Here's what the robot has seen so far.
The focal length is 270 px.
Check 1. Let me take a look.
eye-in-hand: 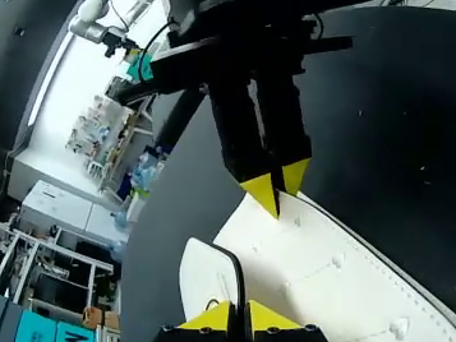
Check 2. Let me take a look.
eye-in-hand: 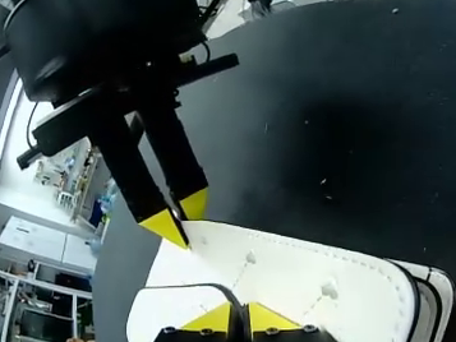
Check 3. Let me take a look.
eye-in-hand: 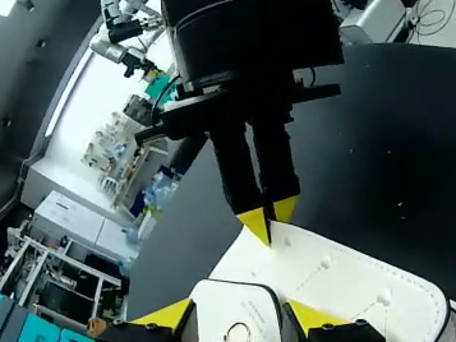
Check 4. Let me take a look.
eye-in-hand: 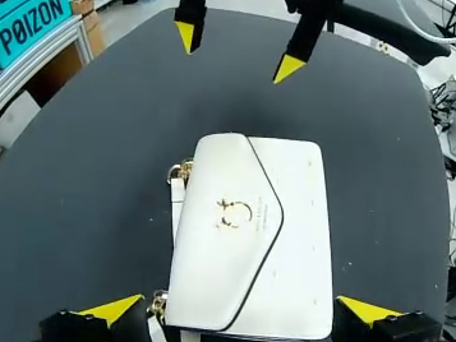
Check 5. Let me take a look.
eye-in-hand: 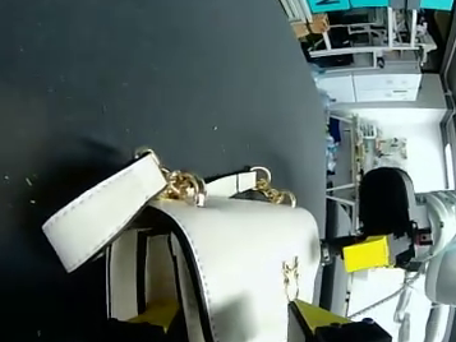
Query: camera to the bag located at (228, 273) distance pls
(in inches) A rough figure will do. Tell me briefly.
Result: 4 inches.
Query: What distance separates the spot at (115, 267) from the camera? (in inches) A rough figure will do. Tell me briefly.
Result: The depth is 4 inches.
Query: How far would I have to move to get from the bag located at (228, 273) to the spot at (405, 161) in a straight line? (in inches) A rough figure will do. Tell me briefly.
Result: Roughly 217 inches.
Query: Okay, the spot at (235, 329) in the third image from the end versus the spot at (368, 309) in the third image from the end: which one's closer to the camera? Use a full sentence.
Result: The spot at (368, 309) in the third image from the end is closer to the camera.
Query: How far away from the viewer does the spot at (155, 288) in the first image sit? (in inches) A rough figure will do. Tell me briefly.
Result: Looks like 16 inches.
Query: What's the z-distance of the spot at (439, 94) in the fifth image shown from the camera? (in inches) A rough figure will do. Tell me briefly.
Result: I'd estimate 151 inches.
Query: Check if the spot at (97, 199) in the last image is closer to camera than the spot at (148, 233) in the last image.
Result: Yes.
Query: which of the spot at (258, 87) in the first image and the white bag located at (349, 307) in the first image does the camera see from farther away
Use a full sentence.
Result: The spot at (258, 87) in the first image is further away.
